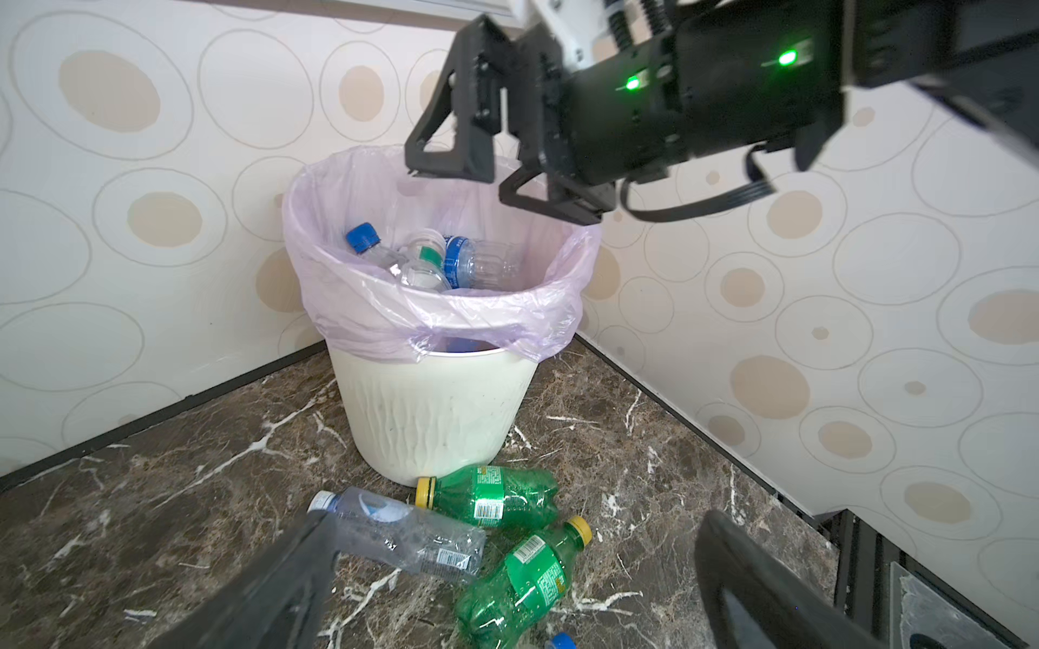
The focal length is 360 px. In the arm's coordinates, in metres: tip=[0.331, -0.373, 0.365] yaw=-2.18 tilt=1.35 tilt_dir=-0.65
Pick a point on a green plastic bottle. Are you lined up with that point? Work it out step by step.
Green plastic bottle: at (503, 604)
Going straight down, the gripper lands: below the image
Gap right in the image ≈ 0.053 m
Gap up in the image ≈ 0.066 m
Image right, in the arm's axes = (cos(yaw), sin(yaw)) = (cos(-2.18), sin(-2.18)) = (-0.572, -0.820)
Image up, in the arm's axes = (-sin(yaw), cos(yaw)) = (0.820, -0.572)
Move = gap right × image right + gap up × image up = 0.053 × (-0.572, -0.820) + 0.066 × (0.820, -0.572) = (0.024, -0.081) m
Target = tip + move = (0.331, -0.373) + (0.024, -0.081) = (0.355, -0.454) m
Length of the move = √(0.024² + (-0.081)²) = 0.084 m
Lined up (within 0.02 m)? 0.084 ≥ 0.02, so no
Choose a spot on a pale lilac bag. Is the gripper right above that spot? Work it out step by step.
Pale lilac bag: at (384, 320)
Going straight down, the gripper lands: below the image
Gap right in the image ≈ -0.072 m
Gap up in the image ≈ 0.151 m
Image right, in the arm's axes = (cos(yaw), sin(yaw)) = (cos(-2.18), sin(-2.18)) = (-0.572, -0.820)
Image up, in the arm's axes = (-sin(yaw), cos(yaw)) = (0.820, -0.572)
Move = gap right × image right + gap up × image up = -0.072 × (-0.572, -0.820) + 0.151 × (0.820, -0.572) = (0.165, -0.027) m
Target = tip + move = (0.331, -0.373) + (0.165, -0.027) = (0.496, -0.400) m
Length of the move = √(0.165² + (-0.027)²) = 0.167 m
Lined up (within 0.02 m)? 0.167 ≥ 0.02, so no
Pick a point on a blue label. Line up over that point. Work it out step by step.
Blue label: at (456, 242)
Going straight down, the gripper lands: below the image
Gap right in the image ≈ -0.043 m
Gap up in the image ≈ 0.352 m
Image right, in the arm's axes = (cos(yaw), sin(yaw)) = (cos(-2.18), sin(-2.18)) = (-0.572, -0.820)
Image up, in the arm's axes = (-sin(yaw), cos(yaw)) = (0.820, -0.572)
Move = gap right × image right + gap up × image up = -0.043 × (-0.572, -0.820) + 0.352 × (0.820, -0.572) = (0.313, -0.166) m
Target = tip + move = (0.331, -0.373) + (0.313, -0.166) = (0.644, -0.539) m
Length of the move = √(0.313² + (-0.166)²) = 0.354 m
Lined up before the move (within 0.02 m)? 0.354 ≥ 0.02, so no
